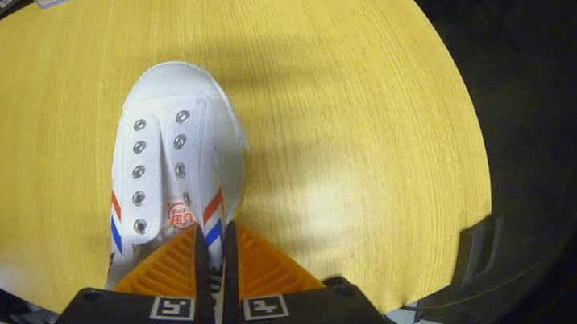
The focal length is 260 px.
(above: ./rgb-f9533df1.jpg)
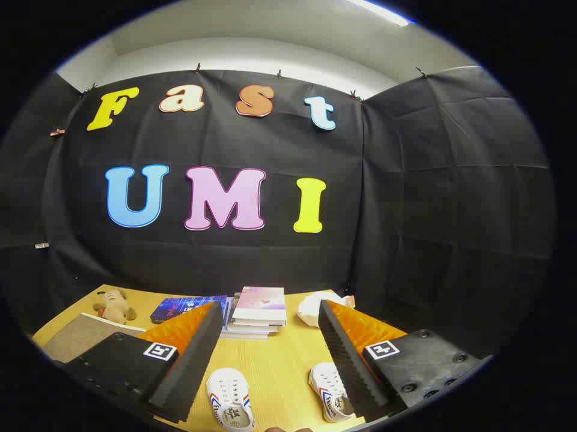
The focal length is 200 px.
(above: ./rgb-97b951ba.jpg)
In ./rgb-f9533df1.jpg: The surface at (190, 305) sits 7.0 centimeters from the camera.
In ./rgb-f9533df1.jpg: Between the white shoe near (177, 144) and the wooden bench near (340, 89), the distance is 14.9 centimeters.
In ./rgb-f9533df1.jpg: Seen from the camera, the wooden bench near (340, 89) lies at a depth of 22.0 centimeters.
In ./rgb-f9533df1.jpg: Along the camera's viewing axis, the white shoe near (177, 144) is 13.9 centimeters out.
